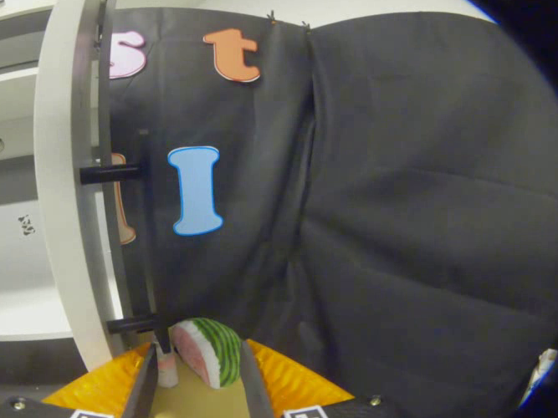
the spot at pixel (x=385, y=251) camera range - 491 millimetres
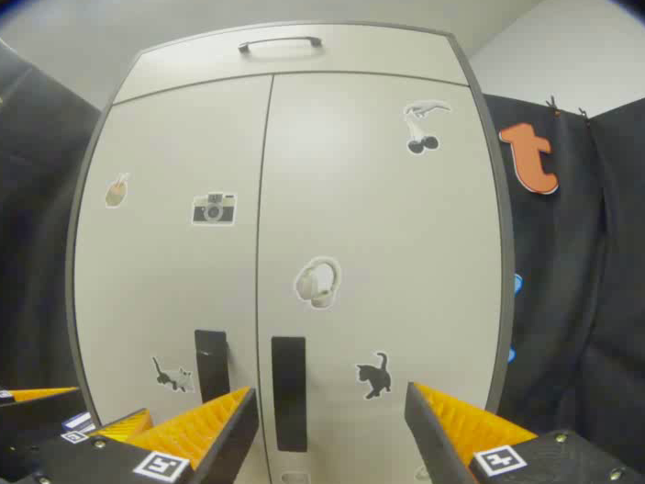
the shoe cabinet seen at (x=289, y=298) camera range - 227 millimetres
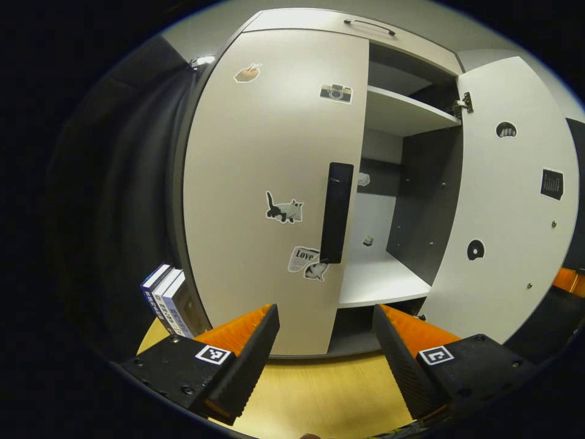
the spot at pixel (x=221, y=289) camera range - 294 millimetres
